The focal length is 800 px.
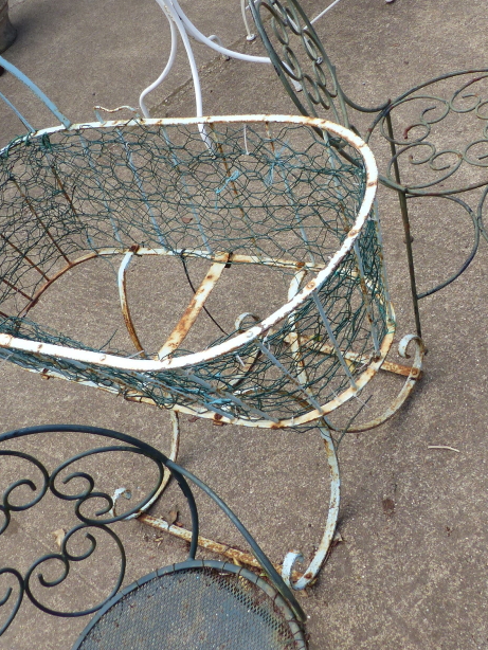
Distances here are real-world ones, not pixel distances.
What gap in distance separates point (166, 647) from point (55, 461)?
1.19 metres

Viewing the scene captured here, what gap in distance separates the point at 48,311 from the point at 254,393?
66.6 inches

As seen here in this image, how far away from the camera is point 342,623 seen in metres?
2.04

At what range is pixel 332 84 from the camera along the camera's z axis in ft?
7.70

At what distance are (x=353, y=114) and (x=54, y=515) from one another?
1959mm

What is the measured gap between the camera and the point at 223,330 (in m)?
2.79

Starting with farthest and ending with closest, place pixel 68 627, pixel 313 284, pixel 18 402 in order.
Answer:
pixel 18 402, pixel 68 627, pixel 313 284

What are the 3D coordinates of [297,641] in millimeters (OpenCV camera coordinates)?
(102, 591, 1546)

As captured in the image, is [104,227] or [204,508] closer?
[204,508]

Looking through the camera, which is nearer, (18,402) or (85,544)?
(85,544)

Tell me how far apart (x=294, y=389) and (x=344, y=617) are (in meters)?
0.65

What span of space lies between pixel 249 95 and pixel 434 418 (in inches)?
78.5

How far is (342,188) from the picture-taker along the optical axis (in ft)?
6.57

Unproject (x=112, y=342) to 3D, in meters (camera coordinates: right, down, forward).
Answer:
(-0.49, 0.06, 3.00)

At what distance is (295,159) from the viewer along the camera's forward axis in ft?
9.73

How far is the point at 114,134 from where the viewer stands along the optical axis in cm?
322

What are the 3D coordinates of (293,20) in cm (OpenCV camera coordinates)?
(13, -81, 206)

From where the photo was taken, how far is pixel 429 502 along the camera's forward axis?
2.15 m

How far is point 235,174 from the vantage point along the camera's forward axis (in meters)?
2.44

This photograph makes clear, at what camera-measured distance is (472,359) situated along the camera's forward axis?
7.79 feet

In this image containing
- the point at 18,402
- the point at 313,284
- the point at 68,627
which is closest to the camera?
the point at 313,284

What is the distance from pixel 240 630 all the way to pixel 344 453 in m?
0.83

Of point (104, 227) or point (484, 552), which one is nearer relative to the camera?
point (484, 552)
